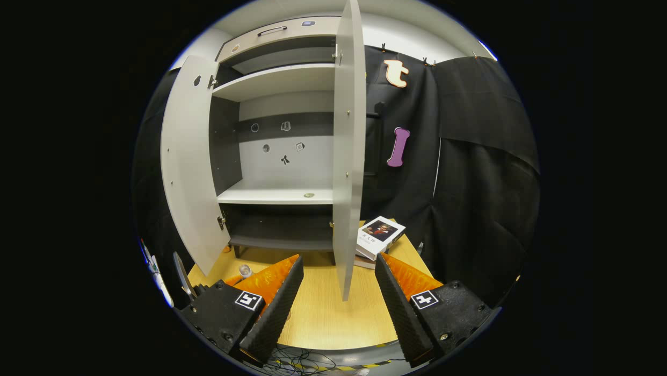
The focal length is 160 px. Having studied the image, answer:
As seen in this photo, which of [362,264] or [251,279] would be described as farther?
[362,264]

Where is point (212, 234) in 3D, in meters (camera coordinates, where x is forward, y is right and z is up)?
(0.440, -0.446, -0.178)

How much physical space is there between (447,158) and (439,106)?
464 millimetres

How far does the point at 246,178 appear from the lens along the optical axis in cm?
67.6

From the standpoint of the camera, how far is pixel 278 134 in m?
0.605

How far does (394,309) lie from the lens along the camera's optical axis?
71 millimetres

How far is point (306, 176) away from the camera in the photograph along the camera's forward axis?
671mm

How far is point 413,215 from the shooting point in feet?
3.758

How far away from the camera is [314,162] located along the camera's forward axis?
0.649m

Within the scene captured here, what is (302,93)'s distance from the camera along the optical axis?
53.4 cm

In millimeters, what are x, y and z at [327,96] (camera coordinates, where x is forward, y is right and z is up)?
(540, -26, 418)

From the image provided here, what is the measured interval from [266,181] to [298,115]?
1.123 ft

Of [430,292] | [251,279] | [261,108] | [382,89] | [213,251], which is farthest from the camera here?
[382,89]

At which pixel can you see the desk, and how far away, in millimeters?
[324, 312], 361 millimeters

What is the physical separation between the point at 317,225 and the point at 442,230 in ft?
3.070

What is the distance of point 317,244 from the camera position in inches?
21.01

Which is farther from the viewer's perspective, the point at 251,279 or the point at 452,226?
the point at 452,226

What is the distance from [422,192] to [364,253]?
794 millimetres
